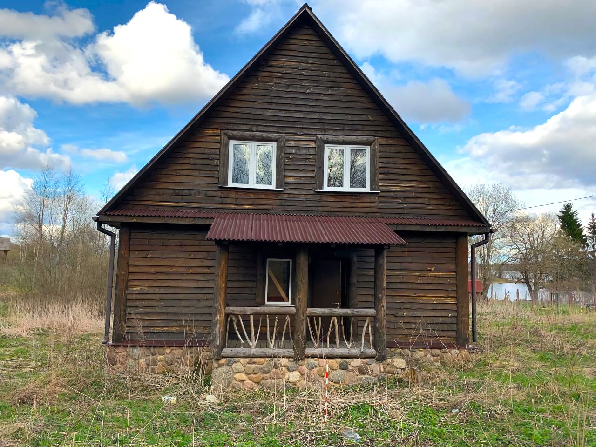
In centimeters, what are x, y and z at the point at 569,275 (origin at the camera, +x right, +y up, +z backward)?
(2173, -420, -3111)

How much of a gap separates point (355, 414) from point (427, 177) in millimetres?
5992

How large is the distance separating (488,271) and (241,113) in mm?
31863

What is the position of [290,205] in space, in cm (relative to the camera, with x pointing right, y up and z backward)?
(-18, 45, -946)

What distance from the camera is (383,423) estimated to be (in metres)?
5.66

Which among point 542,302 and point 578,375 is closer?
point 578,375

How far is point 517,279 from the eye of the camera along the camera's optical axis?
126 feet

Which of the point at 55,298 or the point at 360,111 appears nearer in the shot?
the point at 360,111

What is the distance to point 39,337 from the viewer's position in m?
12.8

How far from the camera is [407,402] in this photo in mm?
6465

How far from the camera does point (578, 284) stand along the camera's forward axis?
28.9 metres

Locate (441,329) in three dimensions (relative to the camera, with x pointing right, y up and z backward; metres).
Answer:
(3.46, -2.57, -9.38)

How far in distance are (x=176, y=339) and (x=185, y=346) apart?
70cm

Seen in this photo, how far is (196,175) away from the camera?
363 inches

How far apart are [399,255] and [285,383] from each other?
13.6 feet

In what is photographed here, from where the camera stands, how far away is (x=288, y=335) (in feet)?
30.3

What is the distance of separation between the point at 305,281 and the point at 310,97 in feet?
15.5

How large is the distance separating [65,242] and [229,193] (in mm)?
17122

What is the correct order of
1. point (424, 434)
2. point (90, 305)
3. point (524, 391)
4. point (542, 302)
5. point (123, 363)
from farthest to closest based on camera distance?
point (542, 302) > point (90, 305) > point (123, 363) > point (524, 391) > point (424, 434)

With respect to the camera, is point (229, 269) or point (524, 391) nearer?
point (524, 391)

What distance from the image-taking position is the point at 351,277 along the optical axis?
9359 millimetres

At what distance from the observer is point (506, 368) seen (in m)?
8.38

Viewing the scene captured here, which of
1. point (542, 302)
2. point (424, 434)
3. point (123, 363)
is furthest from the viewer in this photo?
point (542, 302)
